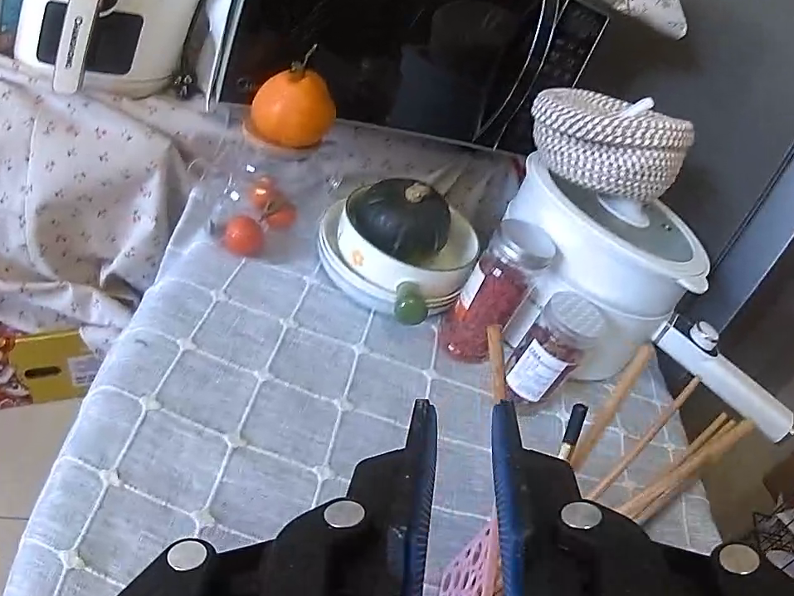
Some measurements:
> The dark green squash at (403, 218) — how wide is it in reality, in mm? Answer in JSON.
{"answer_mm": 106}
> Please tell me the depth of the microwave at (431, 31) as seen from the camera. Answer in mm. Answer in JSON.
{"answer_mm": 529}
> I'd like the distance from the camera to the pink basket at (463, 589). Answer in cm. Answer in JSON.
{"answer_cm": 27.5}
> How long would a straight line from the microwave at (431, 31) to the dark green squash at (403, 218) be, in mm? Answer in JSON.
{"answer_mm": 227}
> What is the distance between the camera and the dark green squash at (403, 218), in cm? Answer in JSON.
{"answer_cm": 50.1}
